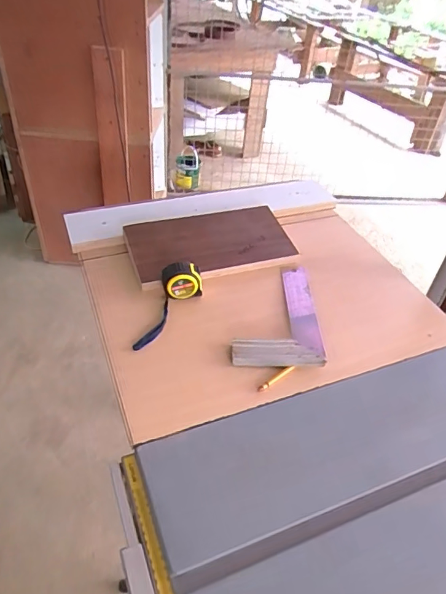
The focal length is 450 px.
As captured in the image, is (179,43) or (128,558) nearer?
(128,558)

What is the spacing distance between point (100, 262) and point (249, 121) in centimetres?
201.0

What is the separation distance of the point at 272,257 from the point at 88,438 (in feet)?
3.35

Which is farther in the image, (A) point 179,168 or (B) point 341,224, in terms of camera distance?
(A) point 179,168

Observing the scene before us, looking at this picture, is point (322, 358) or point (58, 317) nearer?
point (322, 358)

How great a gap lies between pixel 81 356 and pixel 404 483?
1.42 metres

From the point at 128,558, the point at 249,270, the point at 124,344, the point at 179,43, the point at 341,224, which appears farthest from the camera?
the point at 179,43

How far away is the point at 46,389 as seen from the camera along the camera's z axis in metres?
1.63

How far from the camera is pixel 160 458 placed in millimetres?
544

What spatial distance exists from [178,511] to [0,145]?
2454mm

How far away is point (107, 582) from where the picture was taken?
3.882 feet

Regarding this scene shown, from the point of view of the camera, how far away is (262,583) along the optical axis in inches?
17.75

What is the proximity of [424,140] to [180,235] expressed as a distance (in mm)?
2276

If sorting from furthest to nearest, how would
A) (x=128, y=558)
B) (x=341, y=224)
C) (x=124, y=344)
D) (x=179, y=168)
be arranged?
1. (x=179, y=168)
2. (x=341, y=224)
3. (x=124, y=344)
4. (x=128, y=558)

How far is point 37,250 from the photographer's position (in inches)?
86.05

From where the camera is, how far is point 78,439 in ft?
4.91

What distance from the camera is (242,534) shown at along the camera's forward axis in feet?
1.59

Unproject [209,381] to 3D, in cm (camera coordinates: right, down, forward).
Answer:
(-1.9, 11.8, 62.3)

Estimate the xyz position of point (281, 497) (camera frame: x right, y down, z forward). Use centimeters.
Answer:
(6.7, 23.2, 51.8)

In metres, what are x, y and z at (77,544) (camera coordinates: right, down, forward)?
(-0.402, 0.682, 1.233)

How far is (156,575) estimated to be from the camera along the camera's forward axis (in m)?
0.46

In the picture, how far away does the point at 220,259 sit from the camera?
80.7cm

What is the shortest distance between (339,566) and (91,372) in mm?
1351
